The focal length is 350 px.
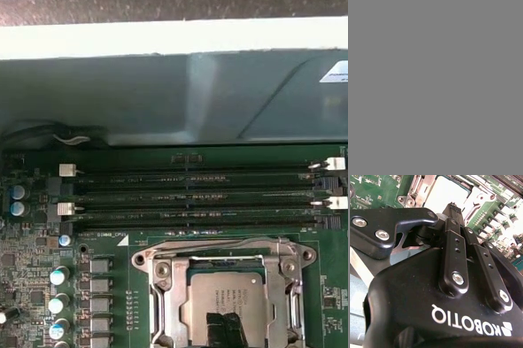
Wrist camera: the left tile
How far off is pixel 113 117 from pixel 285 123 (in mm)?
78

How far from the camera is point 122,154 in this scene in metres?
0.203

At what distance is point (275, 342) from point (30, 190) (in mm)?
159

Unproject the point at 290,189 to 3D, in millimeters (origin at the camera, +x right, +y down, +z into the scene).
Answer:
(66, 9, 197)

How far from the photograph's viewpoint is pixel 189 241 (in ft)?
0.648

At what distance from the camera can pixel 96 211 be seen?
199mm

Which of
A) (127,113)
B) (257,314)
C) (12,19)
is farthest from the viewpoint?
(257,314)

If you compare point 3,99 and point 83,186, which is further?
point 83,186

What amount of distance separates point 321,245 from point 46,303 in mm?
158

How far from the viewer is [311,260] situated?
0.195m

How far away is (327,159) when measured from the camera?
0.186m

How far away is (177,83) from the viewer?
11.4 centimetres

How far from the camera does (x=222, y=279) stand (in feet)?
0.620

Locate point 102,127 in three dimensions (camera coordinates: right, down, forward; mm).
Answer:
(-36, -24, 178)

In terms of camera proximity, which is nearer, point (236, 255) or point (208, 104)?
point (208, 104)

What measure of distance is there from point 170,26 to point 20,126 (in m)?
0.128

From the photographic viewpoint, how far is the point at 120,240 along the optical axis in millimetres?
200

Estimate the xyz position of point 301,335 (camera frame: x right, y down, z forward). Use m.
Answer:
(0.068, 0.086, 0.187)

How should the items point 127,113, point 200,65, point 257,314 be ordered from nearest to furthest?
point 200,65 → point 127,113 → point 257,314

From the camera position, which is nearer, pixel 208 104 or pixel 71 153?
pixel 208 104

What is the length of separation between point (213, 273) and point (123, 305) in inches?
2.11

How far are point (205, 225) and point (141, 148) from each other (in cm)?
5.8

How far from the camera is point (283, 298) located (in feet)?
0.617
